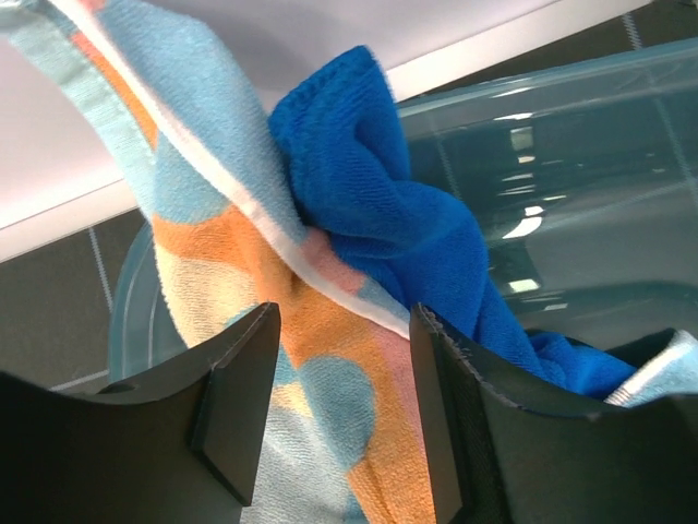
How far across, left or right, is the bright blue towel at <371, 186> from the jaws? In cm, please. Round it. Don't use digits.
Right: one centimetre

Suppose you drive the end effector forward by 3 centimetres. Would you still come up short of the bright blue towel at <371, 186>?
No

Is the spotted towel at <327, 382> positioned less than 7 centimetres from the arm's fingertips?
Yes

